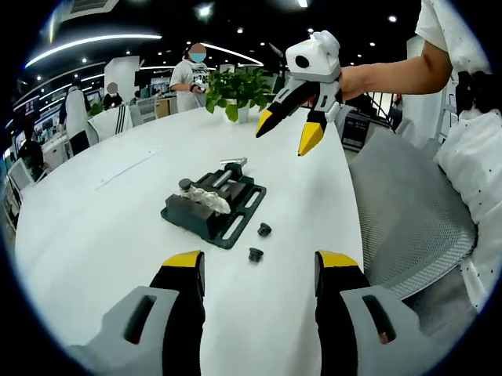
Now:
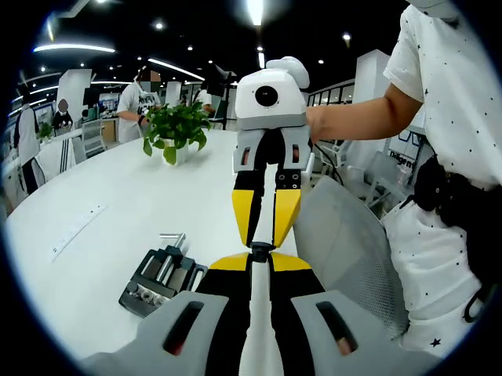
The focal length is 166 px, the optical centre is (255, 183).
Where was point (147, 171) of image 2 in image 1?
[207, 128]
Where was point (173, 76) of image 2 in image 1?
[225, 58]
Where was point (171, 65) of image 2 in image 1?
[222, 48]
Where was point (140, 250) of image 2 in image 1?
[197, 175]
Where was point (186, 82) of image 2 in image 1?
[239, 65]
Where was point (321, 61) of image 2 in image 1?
[372, 43]
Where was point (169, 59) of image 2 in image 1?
[219, 43]
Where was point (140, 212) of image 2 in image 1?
[200, 151]
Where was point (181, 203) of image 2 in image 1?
[243, 146]
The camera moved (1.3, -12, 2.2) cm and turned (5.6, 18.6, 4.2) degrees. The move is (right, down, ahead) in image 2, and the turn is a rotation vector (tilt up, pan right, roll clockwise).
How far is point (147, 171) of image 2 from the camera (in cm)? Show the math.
Match in image 1: (207, 128)
Lens distortion: too large to triangulate
Estimated depth ≈ 60.5 cm
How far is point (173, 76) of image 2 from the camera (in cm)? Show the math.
Match in image 1: (225, 58)
Lens distortion: too large to triangulate
Estimated depth ≈ 415.8 cm
